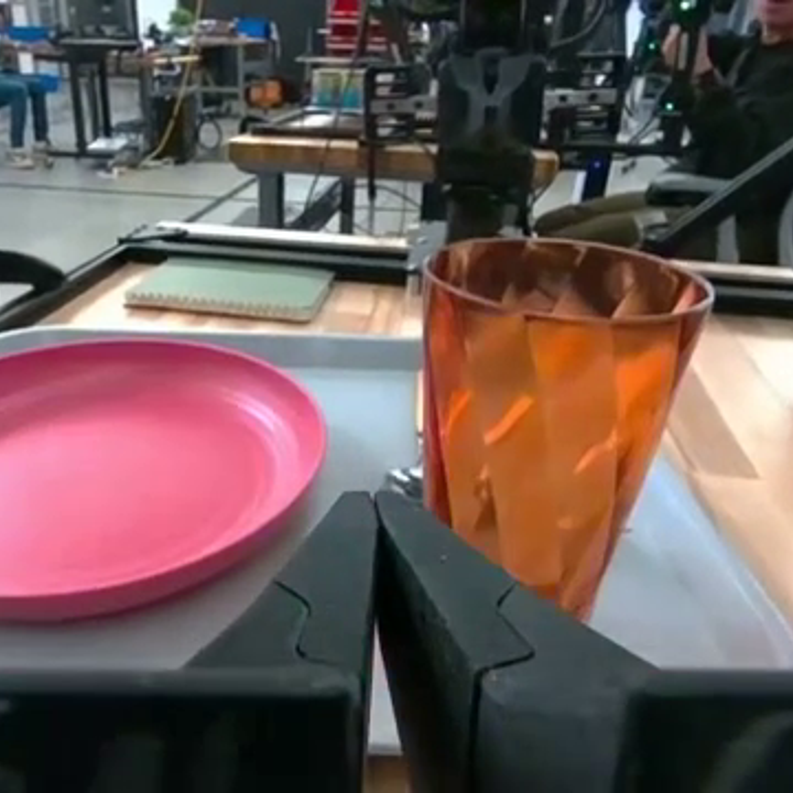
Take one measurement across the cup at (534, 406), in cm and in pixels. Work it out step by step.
True span ≈ 7.5 cm
Endpoints: (424, 365), (653, 451)
Apparent span = sqrt((653 - 424)^2 + (451 - 365)^2) = 245 px
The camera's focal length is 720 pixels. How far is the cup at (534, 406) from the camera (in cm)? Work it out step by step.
Distance = focal length * true span / apparent span = 720 * 7.5 / 245 = 22.0 cm
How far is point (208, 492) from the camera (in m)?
0.39
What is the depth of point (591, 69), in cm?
52.6
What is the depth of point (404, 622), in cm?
8.3
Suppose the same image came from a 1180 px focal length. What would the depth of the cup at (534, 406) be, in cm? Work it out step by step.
Distance = focal length * true span / apparent span = 1180 * 7.5 / 245 = 36.1 cm
